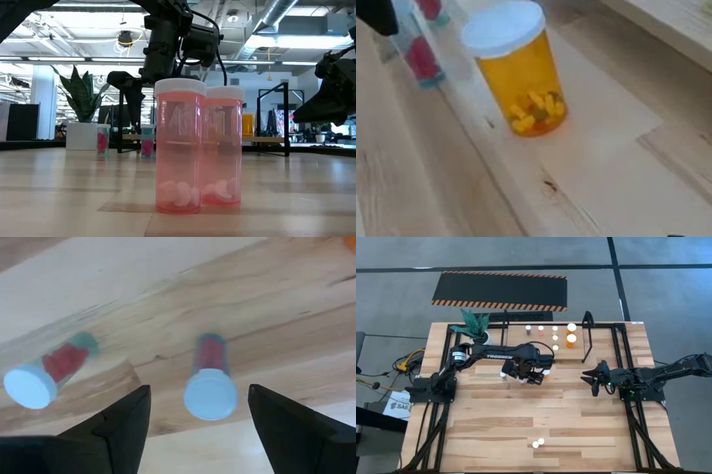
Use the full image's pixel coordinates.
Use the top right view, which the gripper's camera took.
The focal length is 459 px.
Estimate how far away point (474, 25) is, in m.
0.253
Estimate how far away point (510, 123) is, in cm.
27.7
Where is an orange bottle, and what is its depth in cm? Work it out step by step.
Position in the image: (517, 71)
Edge pixels: (491, 5), (553, 128)
Size in pixels = √((553 - 491)² + (128 - 5)²) = 138 px
True size ≈ 7.9 cm
Depth = focal length × true size / size in pixels = 459 × 7.9 / 138 = 26.3 cm
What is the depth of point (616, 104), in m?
0.281
